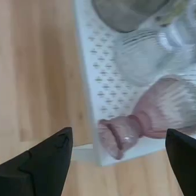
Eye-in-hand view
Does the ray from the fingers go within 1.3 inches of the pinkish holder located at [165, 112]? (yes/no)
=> No.
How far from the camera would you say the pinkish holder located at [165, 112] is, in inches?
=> 6.4
